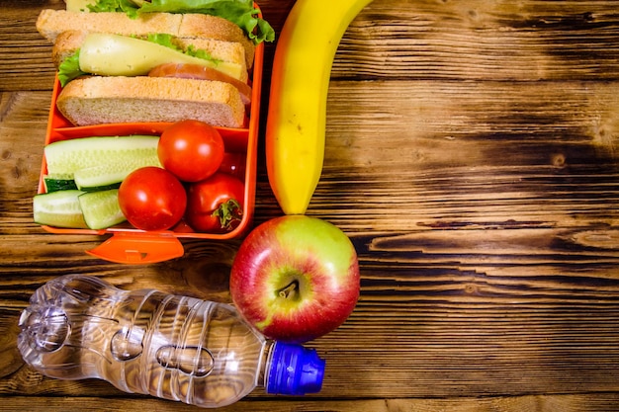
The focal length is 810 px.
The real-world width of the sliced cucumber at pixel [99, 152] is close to 28 millimetres.
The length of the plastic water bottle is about 185 millimetres.
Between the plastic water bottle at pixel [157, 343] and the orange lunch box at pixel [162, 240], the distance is 67 millimetres.
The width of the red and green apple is 72 millimetres.
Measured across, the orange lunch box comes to 126 millimetres.
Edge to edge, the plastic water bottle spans 60 millimetres.
